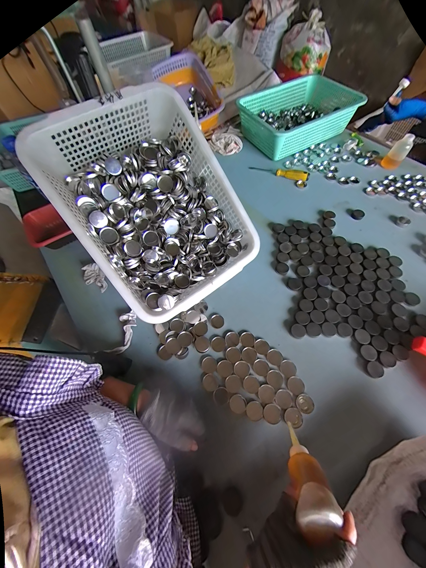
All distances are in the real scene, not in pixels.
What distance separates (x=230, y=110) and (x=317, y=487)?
1.223 metres

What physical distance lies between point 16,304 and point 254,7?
8.114 feet

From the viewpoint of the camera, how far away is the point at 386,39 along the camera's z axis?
136.0cm

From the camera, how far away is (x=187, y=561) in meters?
0.223

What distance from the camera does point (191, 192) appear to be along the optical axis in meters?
0.507

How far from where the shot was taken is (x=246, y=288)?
0.552 metres

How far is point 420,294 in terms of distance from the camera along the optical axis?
1.675 ft

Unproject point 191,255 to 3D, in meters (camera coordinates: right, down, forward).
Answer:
(-0.054, -0.070, 0.515)

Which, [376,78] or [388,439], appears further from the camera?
[376,78]

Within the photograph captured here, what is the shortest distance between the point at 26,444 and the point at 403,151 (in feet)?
3.621

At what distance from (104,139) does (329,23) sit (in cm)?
216.9

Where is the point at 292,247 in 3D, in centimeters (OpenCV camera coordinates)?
(22.7, -10.5, 58.7)

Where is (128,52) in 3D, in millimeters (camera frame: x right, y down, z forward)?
(-473, -1296, 1151)

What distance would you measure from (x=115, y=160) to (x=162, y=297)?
1.072ft

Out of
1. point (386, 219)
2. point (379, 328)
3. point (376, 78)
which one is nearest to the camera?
point (379, 328)

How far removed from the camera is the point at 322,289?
523mm

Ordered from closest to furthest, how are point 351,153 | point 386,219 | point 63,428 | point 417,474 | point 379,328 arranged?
point 63,428, point 417,474, point 379,328, point 386,219, point 351,153

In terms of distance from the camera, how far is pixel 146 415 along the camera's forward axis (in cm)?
34.6

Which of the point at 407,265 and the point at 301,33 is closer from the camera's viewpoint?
the point at 407,265

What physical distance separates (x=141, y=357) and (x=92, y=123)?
19.51 inches

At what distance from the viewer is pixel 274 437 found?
15.60 inches

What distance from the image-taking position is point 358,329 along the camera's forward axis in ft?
1.546

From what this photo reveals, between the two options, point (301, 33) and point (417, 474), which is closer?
point (417, 474)
